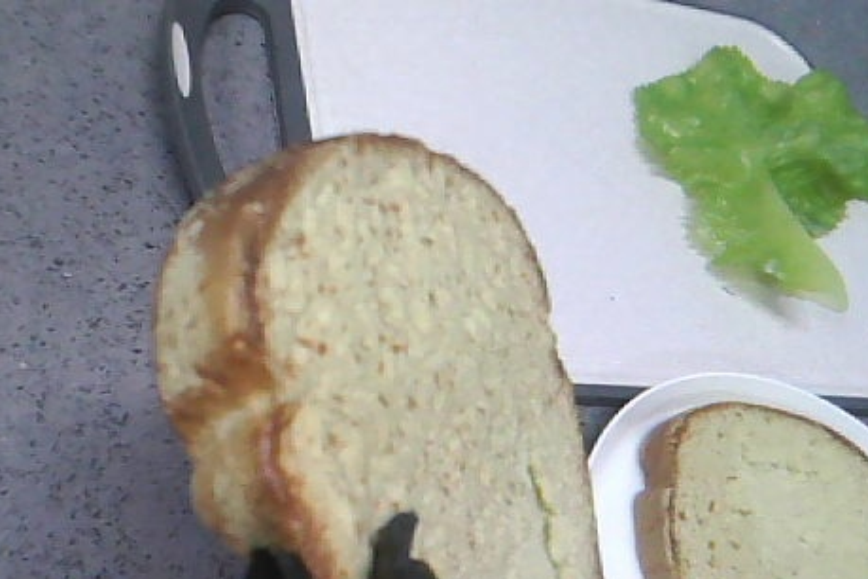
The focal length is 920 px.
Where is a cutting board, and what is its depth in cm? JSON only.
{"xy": [519, 86], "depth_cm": 43.4}
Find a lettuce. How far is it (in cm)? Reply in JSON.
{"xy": [770, 156], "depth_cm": 43.8}
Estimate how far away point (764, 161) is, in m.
0.437
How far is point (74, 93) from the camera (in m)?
0.350
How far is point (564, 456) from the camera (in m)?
0.174
